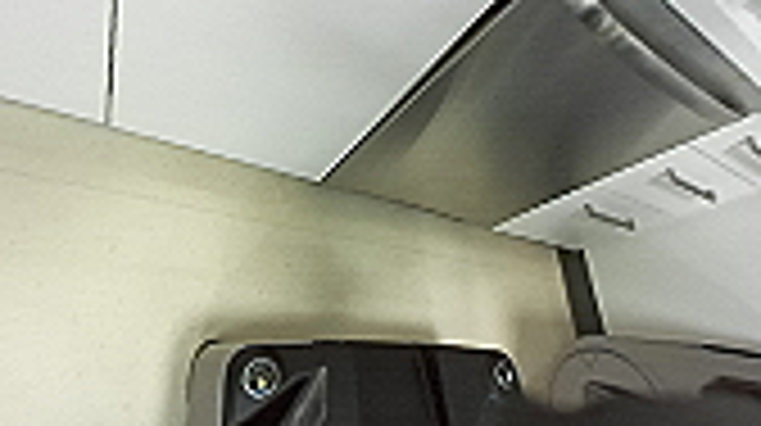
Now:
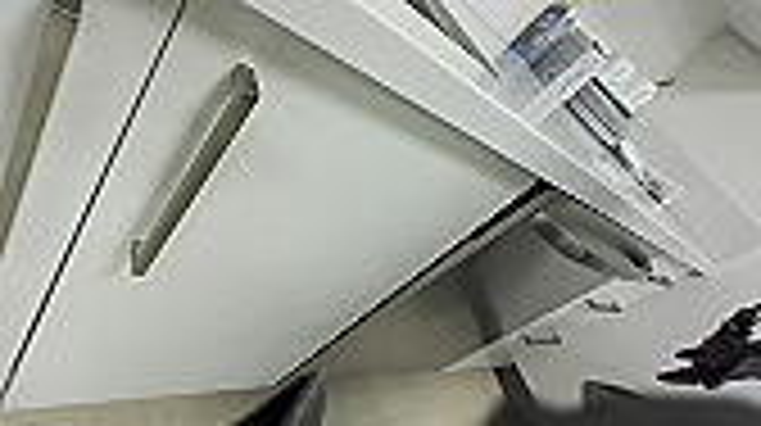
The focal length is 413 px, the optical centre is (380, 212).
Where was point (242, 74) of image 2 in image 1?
out of view
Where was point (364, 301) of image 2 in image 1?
[390, 88]
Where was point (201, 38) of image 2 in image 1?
out of view
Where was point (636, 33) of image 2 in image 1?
out of view
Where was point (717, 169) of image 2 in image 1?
out of view
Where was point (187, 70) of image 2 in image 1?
out of view
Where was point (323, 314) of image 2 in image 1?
[352, 96]
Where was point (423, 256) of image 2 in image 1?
[442, 32]
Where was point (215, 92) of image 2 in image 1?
out of view
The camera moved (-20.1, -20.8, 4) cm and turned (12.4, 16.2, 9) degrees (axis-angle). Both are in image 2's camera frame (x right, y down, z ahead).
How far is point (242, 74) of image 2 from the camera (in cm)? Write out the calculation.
Same point in image 1: out of view, so can't triangulate
Depth ~ 30.2 cm
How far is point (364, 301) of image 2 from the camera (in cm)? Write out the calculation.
Same point in image 1: (390, 88)
Lens distortion: small
With the camera's turn undone = (390, 88) rotated by (-12.4, -16.2, -9) degrees = (260, 187)
Disparity in y = 187 - 301 = -114 px
Pixels from centre = 187 - 212 = -25 px
Depth = (focal length * move down - pixels from centre * move ahead) / disparity = (413 * (-20.8) - (-25) * 4) / (-114) = (-8590.4 - (-100)) / (-114) = -8490.4 / (-114) = 74.5 cm
